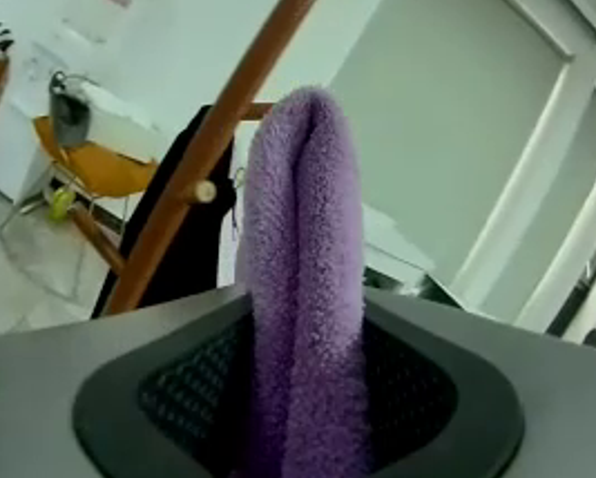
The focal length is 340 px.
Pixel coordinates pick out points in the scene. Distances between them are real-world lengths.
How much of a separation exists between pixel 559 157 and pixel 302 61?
1884 millimetres

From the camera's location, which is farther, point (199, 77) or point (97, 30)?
point (199, 77)

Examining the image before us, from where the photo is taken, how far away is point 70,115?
0.997 m

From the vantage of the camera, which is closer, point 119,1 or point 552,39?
point 119,1

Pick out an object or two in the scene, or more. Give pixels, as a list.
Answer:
- cloth (295,322)

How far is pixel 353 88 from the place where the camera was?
63.96 inches

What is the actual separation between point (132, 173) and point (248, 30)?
0.882m

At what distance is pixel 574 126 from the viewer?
1.841 m

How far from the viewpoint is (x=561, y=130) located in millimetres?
1856

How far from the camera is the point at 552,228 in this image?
229.7cm

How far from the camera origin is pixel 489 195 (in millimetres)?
2073

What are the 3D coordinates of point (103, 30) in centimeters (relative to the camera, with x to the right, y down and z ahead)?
(-91.0, -87.6, 120.1)

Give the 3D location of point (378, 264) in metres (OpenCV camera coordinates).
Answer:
(0.340, 0.117, 1.465)

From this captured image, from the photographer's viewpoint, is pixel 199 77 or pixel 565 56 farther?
pixel 565 56

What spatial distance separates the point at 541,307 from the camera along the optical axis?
250.2cm

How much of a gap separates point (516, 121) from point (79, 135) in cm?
241.0

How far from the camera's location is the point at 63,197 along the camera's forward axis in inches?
58.50

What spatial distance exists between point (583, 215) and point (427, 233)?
5.018 ft
